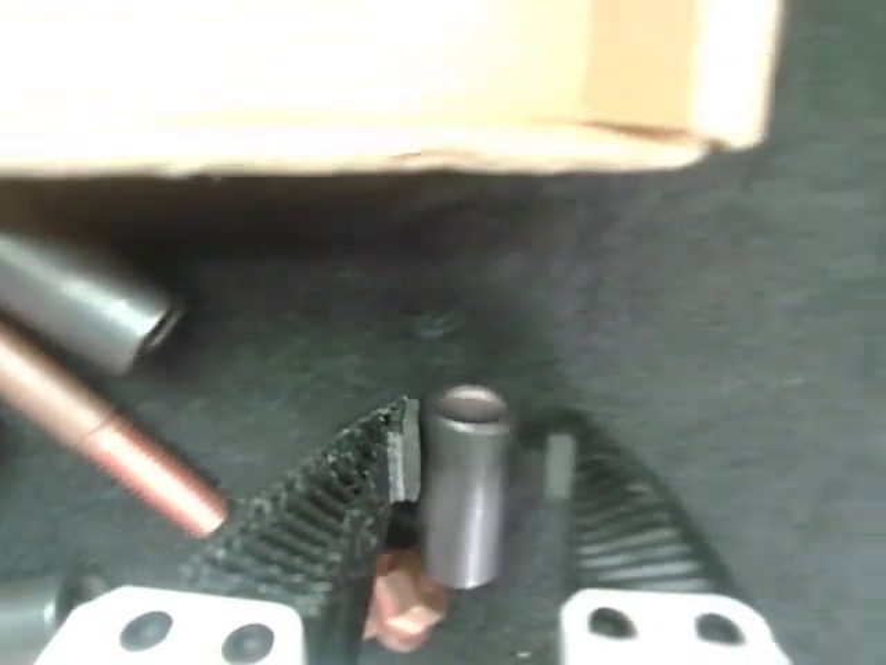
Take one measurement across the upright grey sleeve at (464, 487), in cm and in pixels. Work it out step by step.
Actual size ≈ 1.5 cm
Endpoints: (423, 486), (505, 488)
Apparent size = sqrt((505 - 423)^2 + (488 - 486)^2) = 82 px
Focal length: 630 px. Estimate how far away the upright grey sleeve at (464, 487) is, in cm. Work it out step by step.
Distance = focal length * actual size / apparent size = 630 * 1.5 / 82 = 11.5 cm
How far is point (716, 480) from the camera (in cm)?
11.9
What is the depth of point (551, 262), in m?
0.108
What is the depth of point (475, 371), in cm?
11.8
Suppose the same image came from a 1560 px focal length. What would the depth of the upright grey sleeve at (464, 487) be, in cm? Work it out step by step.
Distance = focal length * actual size / apparent size = 1560 * 1.5 / 82 = 28.5 cm
